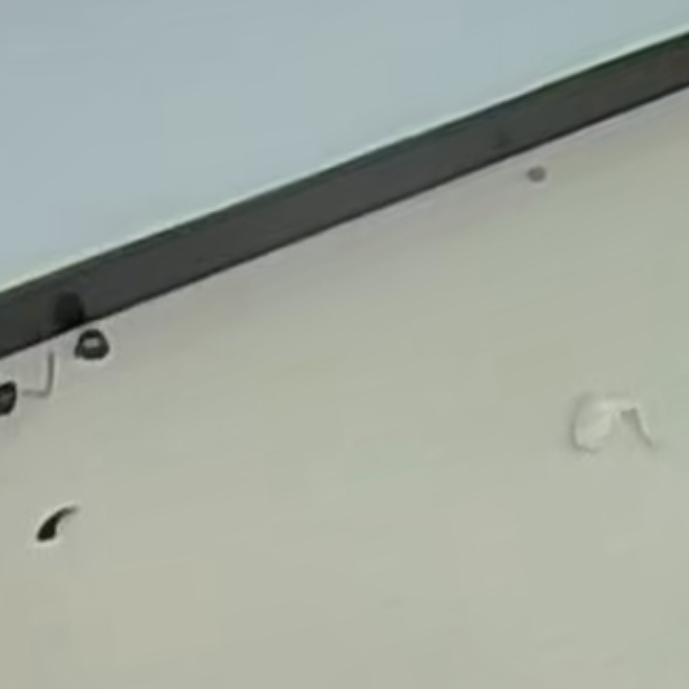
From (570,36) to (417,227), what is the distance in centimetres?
16.0

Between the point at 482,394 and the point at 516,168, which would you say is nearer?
the point at 482,394

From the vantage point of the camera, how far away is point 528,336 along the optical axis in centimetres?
102.1

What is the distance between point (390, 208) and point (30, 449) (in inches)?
11.84

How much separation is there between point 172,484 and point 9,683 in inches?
5.77

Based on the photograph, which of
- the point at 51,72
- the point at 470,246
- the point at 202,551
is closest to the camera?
the point at 51,72

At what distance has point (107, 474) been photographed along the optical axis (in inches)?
37.75

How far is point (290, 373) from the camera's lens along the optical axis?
1022 millimetres

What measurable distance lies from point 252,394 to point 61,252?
0.14 metres

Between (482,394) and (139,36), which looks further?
(482,394)

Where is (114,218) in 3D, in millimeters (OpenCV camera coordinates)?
(-137, -75, 1005)

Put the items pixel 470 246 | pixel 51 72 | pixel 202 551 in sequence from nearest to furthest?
pixel 51 72
pixel 202 551
pixel 470 246

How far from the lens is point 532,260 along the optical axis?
1063 millimetres

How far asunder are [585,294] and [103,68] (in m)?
0.34

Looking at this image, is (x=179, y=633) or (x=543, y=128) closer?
(x=179, y=633)

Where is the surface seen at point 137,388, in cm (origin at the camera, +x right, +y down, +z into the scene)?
(-12.6, 2.7, 102.6)

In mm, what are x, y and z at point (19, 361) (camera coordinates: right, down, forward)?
(-194, 10, 1013)

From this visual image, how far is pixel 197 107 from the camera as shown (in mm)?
952

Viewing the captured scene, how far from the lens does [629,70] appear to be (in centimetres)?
114.4

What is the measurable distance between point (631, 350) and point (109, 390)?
12.42 inches

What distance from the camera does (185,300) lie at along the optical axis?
1.07 metres

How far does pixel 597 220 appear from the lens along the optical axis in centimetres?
108.9

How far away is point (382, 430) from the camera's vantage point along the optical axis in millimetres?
996
